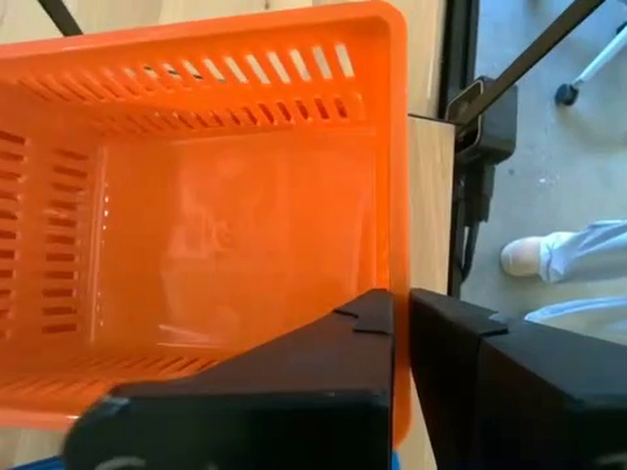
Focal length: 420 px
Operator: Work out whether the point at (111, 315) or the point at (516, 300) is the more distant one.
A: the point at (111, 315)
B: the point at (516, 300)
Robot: B
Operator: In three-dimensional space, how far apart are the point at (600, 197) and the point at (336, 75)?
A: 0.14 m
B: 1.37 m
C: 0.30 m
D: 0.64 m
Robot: B
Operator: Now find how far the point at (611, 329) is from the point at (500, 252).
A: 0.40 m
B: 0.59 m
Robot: A
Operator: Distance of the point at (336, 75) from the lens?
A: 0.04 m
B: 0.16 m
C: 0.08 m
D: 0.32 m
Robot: B
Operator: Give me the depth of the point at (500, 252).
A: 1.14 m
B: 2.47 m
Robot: A
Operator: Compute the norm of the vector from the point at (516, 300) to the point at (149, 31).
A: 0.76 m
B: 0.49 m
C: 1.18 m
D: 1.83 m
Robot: C
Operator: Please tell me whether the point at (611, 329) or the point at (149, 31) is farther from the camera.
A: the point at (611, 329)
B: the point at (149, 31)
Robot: A
